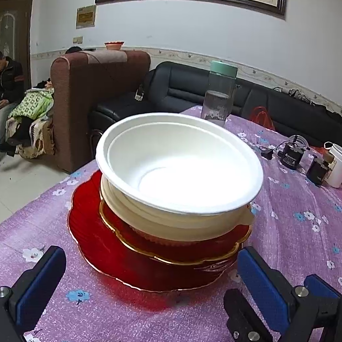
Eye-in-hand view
the cream bowl seen at [180, 223] distance to camera: 0.138 metres.
the counter seen at [318, 239] depth value: 0.284 metres.
real distance the spot at pixel [86, 138] to the cream bowl seen at [180, 223]: 1.464 metres.
